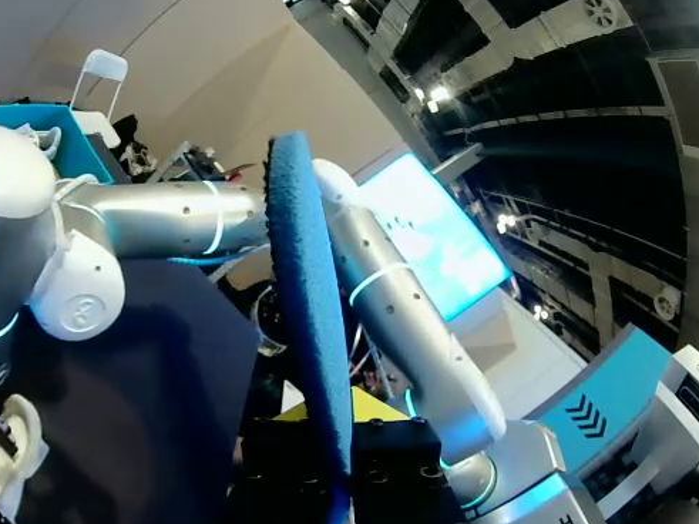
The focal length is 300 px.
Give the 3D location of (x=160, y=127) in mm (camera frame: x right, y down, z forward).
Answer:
(-1599, -1163, 2008)

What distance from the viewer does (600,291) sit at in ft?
14.484

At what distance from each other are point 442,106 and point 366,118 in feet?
14.717

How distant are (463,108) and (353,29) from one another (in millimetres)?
2836

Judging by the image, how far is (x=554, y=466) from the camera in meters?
0.327

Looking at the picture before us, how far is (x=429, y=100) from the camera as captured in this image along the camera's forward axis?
5690 millimetres

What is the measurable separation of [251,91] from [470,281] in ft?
6.838

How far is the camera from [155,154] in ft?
6.870

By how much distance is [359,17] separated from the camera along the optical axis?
4817 mm

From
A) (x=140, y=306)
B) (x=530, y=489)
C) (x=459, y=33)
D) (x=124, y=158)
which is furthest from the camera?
(x=459, y=33)

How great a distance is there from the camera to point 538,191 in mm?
4897

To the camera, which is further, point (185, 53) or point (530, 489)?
point (185, 53)

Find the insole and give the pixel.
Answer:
(306,295)

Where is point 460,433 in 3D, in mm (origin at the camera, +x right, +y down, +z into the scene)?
(126, 192, 283)

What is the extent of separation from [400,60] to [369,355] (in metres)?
6.136

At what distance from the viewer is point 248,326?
3.306ft

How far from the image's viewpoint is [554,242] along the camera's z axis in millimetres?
5242

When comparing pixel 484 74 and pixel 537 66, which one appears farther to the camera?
pixel 484 74
